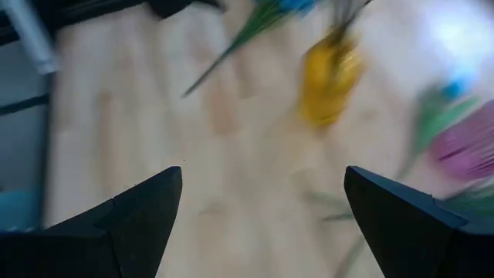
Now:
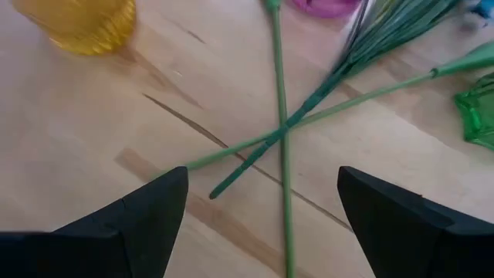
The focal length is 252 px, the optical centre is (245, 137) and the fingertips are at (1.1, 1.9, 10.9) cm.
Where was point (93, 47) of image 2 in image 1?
[317, 121]
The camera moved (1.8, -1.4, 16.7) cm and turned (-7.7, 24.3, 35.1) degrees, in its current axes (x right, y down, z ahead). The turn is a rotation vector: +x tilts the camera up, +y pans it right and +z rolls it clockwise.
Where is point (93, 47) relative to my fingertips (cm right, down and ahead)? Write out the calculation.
Same point in image 1: (317, 121)
Lens distortion: small
With the camera's turn undone = (317, 121) rotated by (7.7, -24.3, -35.1) degrees = (182, 82)
Disparity in x = 182 - 93 = 89 px
Pixels from centre = 182 - 245 = -63 px
Depth = (focal length * move right - pixels from centre * move ahead) / disparity = (252 * 1.8 - (-63) * 16.7) / 89 = (453.6 - (-1052.1)) / 89 = 1505.7 / 89 = 16.9 cm
Right of the camera = (x - centre x) * depth / focal length = (93 - 245) * 16.9 / 252 = -10.2 cm
Down from the camera = (y - centre y) * depth / focal length = (47 - 137) * 16.9 / 252 = -6.0 cm
From the fingertips = (right, down, depth) - fingertips = (-10.2, -6.0, 16.9) - (1.1, 1.9, 10.9) = (-11.3, -7.9, 6.0) cm
Would the fingertips close on that exact spot? no
